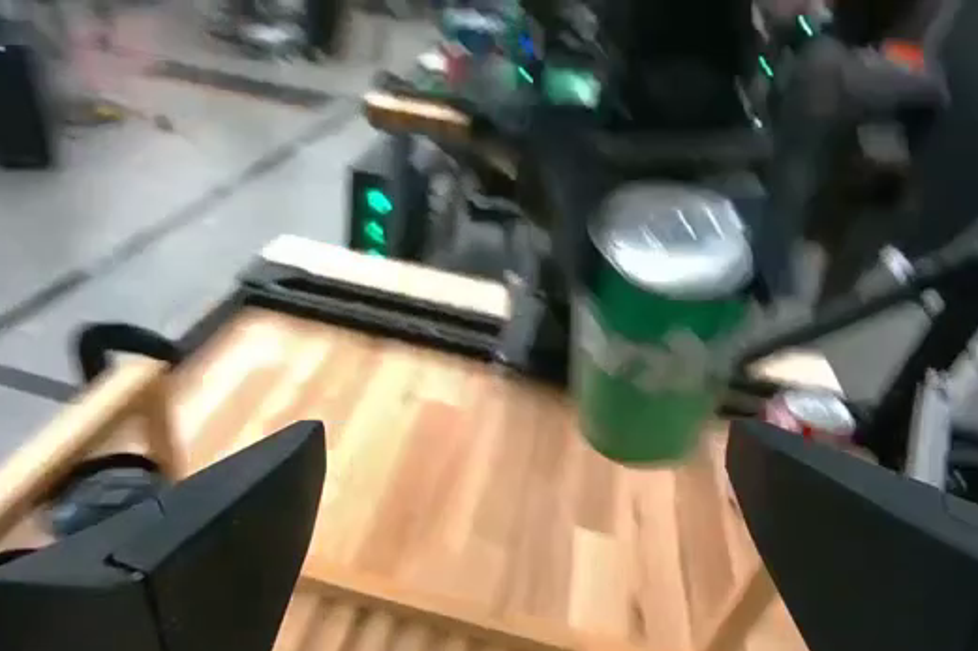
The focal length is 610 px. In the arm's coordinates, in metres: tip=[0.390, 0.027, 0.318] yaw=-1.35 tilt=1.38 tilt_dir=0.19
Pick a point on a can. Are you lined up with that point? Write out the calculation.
Can: pixel (661, 327)
Where the gripper would land if lowered vertically: below the picture
Offset right in the picture: about 0.060 m
Offset up in the picture: about 0.106 m
Picture right, in the arm's axes = (cos(yaw), sin(yaw)) = (cos(-1.35), sin(-1.35)) = (0.219, -0.976)
Picture up, in the arm's axes = (-sin(yaw), cos(yaw)) = (0.976, 0.219)
Move = offset right * picture right + offset up * picture up = 0.060 * (0.219, -0.976) + 0.106 * (0.976, 0.219) = (0.117, -0.035) m
Goal = tip + move = (0.390, 0.027) + (0.117, -0.035) = (0.507, -0.008) m
Length of the move = sqrt(0.117^2 + (-0.035)^2) = 0.122 m
Lined up (within 0.02 m)? 0.122 >= 0.02, so no
